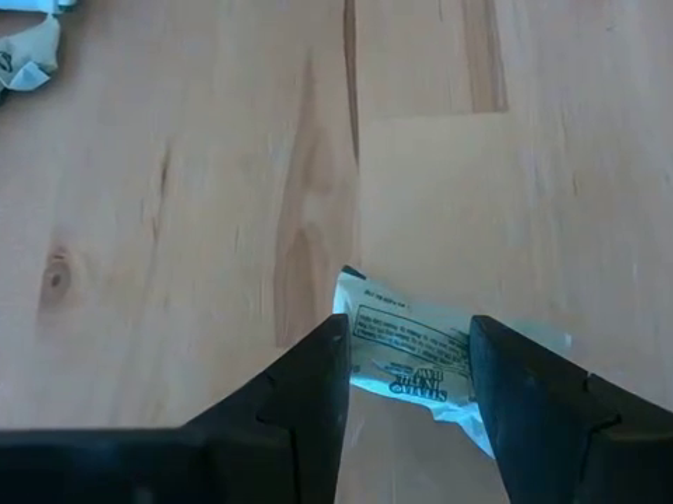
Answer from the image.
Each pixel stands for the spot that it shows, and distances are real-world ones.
Query: how far between the spot at (126,181) and the spot at (150,230)
Result: Approximately 1.8 cm
Query: I want to know how far the spot at (126,181) is from the camera.
Result: Approximately 13.5 cm
Query: Between the spot at (268,403) and the spot at (504,247), what's closest to the camera?
Result: The spot at (268,403)
Query: camera to the spot at (509,270) distance pls
Result: Approximately 11.4 cm
Query: How far does the camera sit from the spot at (379,258)?
Result: Approximately 11.9 cm
Query: What depth does the camera see the spot at (244,65) at?
Result: Approximately 14.1 cm
